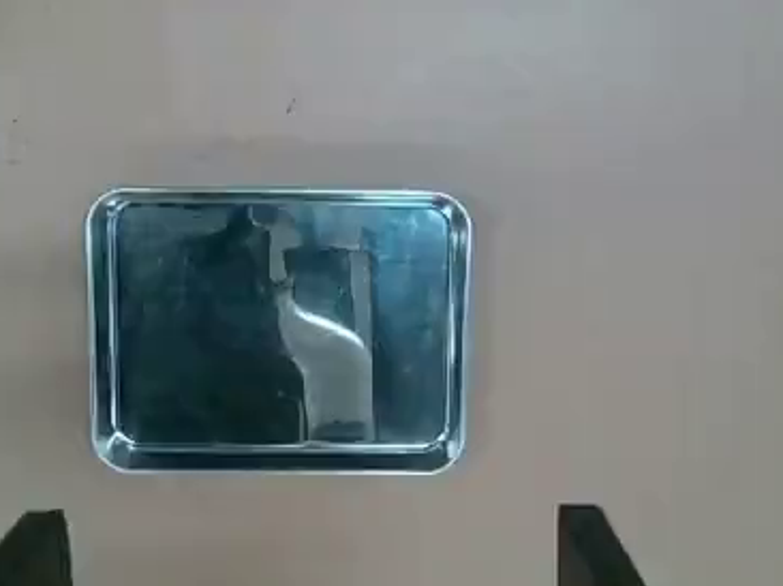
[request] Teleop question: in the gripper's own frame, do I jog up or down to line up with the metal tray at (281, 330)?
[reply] It's down.
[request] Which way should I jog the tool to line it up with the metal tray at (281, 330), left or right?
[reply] Easy: left.
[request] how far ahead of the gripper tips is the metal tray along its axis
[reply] Around 42.9 centimeters to go.
